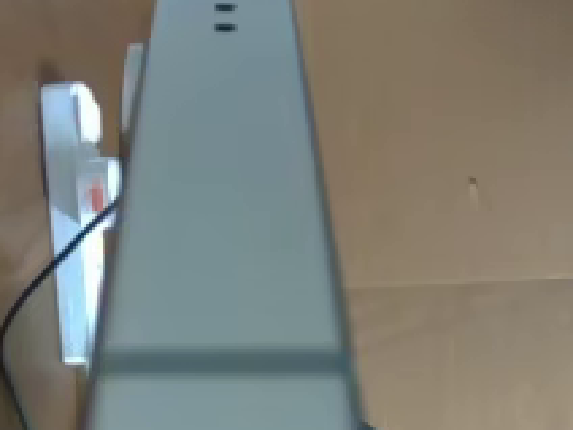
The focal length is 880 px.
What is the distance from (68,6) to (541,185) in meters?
0.57

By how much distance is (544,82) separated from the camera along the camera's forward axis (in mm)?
1014

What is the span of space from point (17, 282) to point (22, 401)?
0.08 metres

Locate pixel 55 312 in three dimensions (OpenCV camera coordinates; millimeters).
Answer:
(-169, 71, 632)

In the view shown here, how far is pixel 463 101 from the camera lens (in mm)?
1022

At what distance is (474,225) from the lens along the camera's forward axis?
1.03 metres

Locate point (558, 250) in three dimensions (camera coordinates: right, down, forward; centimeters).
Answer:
(31.0, 4.2, 102.3)

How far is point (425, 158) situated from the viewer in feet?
3.37

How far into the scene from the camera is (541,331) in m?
1.03

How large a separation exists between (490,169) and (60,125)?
553mm

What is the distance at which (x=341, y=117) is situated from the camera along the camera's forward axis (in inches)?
40.64

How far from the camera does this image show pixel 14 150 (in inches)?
22.85

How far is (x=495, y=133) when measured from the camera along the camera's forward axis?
3.350ft

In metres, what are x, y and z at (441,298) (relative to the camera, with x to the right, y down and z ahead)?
(0.181, 0.100, 1.035)

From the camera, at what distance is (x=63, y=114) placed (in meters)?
0.64

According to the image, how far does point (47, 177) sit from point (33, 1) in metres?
0.13
